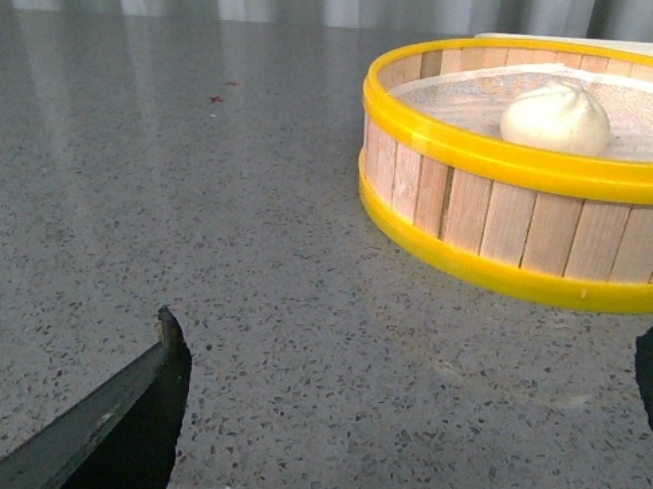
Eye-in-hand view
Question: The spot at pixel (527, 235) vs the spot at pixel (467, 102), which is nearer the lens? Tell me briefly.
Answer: The spot at pixel (527, 235), I think.

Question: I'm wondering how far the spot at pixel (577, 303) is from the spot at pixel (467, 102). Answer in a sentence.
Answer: I'd say 0.189 m.

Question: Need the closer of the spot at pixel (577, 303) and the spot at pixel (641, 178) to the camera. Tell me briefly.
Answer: Should be the spot at pixel (641, 178).

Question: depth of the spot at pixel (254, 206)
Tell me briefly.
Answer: Roughly 0.299 m from the viewpoint.

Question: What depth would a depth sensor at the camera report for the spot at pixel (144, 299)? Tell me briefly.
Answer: Looks like 0.228 m.

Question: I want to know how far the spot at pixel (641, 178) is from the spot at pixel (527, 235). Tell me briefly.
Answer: 0.047 m or so.

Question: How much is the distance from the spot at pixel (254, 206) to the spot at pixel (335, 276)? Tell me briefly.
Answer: Looks like 0.079 m.

